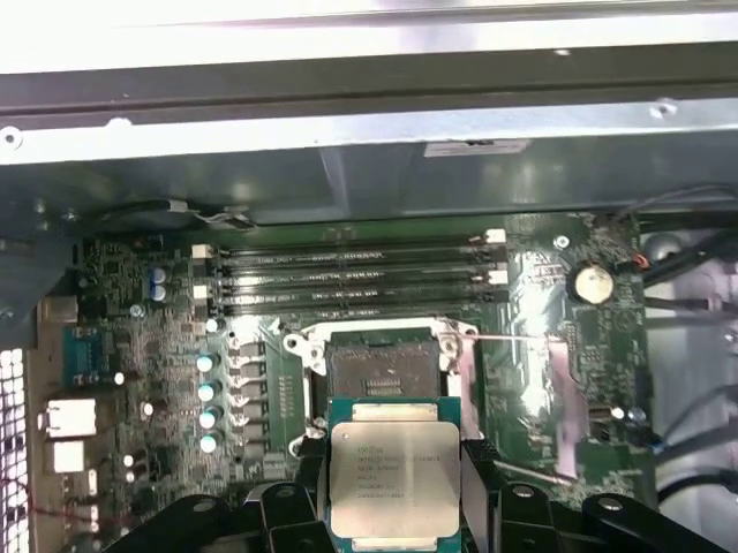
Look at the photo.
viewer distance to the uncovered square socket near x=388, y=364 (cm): 24.1
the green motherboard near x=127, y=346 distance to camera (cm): 24.4
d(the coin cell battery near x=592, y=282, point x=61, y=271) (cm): 25.6
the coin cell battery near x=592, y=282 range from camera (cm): 24.0
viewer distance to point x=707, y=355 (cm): 25.9
